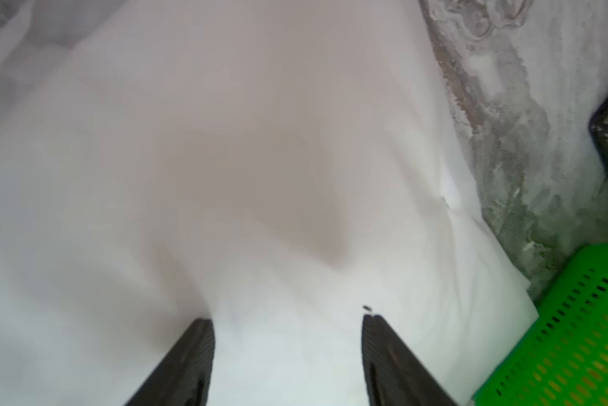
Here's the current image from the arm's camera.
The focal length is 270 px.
> If the end effector travels 40 millimetres straight along where it's pointed, does it stop short of the bright green perforated plastic basket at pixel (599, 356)?
a: Yes
b: No
a
> Teleop question: on the wrist feed, do I drive up or down to aim at the bright green perforated plastic basket?
a: down
b: up
a
> How far must I translate sideways so my jaws align with the bright green perforated plastic basket?
a: 243 millimetres left
b: 243 millimetres right
b
